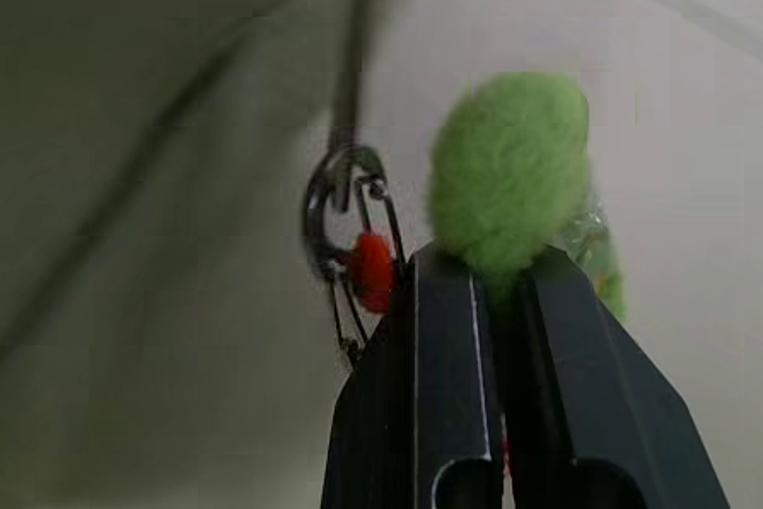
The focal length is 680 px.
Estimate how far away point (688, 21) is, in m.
0.24
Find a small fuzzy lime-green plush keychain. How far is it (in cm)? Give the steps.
Pixel: (504, 175)
Opposite edges: (447, 118), (572, 215)
Apparent size = √((572 - 447)² + (215 - 118)²) = 158 px
True size ≈ 2.1 cm
Distance from the camera = focal length · true size / apparent size = 680 · 2.1 / 158 = 9.0 cm
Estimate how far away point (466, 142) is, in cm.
8.7
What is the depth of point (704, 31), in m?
0.24
